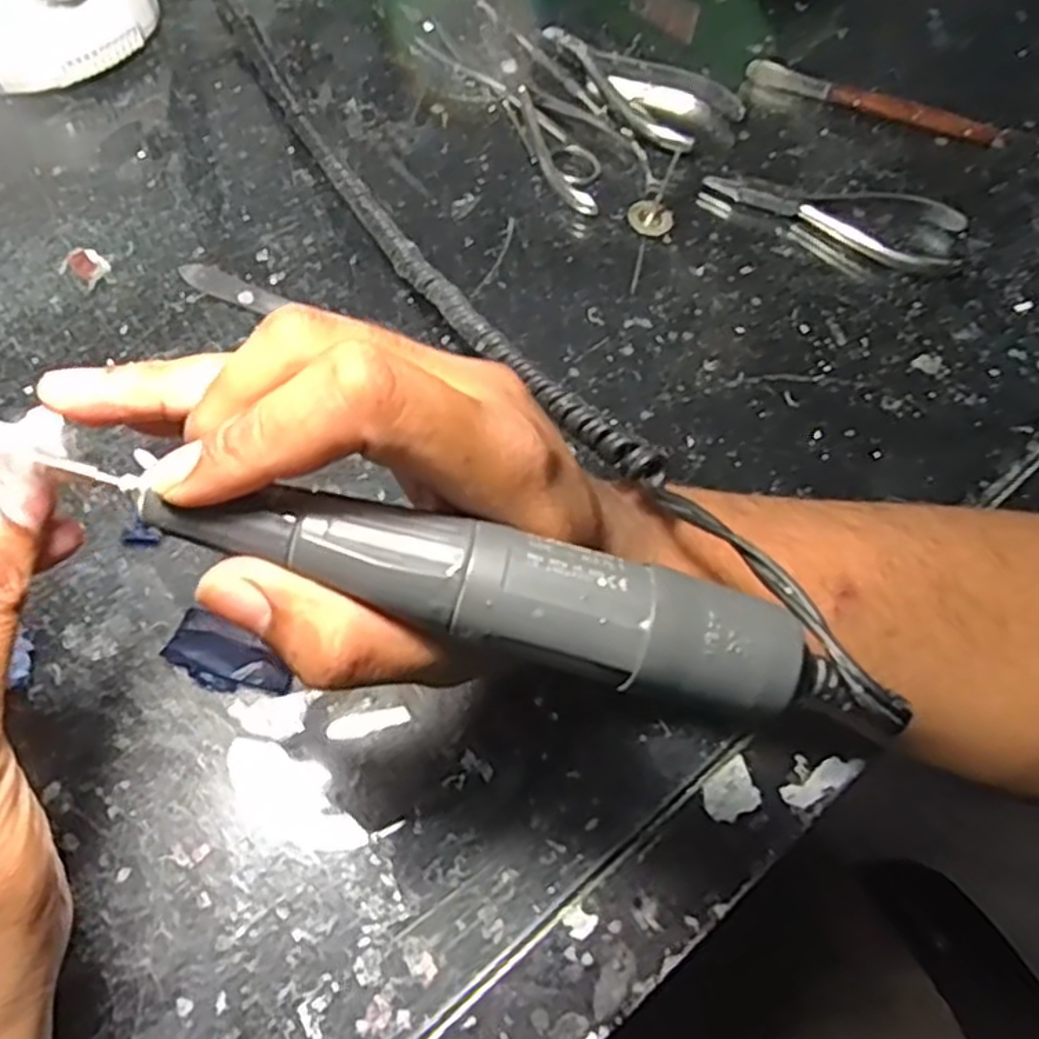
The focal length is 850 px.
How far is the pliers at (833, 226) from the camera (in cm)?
42.2
